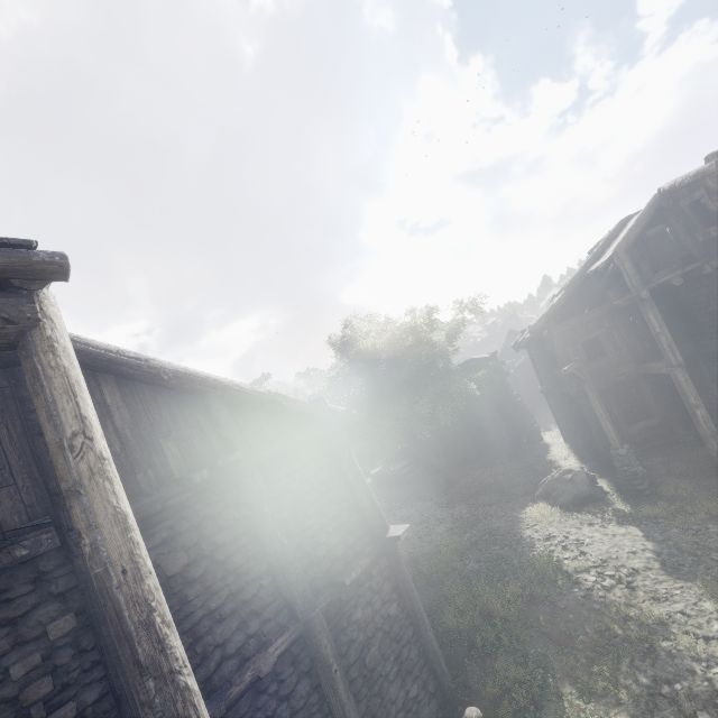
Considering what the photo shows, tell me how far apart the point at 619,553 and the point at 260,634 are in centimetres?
972

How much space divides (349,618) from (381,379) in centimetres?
1297

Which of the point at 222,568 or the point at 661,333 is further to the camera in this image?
the point at 661,333

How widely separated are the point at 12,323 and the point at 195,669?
16.4ft

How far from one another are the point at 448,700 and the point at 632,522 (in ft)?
25.5

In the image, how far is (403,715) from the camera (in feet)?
22.6

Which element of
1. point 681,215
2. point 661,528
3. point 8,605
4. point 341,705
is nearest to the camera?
point 8,605

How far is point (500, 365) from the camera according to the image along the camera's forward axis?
2597 centimetres

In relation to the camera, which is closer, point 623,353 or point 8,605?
point 8,605

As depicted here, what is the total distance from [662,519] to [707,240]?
30.2 ft

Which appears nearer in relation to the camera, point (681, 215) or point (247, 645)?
point (247, 645)

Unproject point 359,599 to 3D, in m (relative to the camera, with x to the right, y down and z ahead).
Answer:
(0.01, 4.76, 7.10)

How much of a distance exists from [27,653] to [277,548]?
3.21 meters

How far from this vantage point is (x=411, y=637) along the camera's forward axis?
7680 mm

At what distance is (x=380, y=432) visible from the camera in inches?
712

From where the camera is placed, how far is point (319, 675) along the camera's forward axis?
597cm

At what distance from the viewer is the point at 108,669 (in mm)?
4391

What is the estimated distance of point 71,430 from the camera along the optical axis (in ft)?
10.8

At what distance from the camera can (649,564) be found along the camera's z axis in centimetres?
920

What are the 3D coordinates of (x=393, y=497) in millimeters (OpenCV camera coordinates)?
(2119, 8581, 22234)

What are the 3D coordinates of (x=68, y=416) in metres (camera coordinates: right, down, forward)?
(-2.68, 0.53, 3.32)

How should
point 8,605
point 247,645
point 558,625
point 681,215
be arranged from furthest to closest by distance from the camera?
point 681,215
point 558,625
point 247,645
point 8,605

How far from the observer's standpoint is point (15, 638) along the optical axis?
4000 millimetres
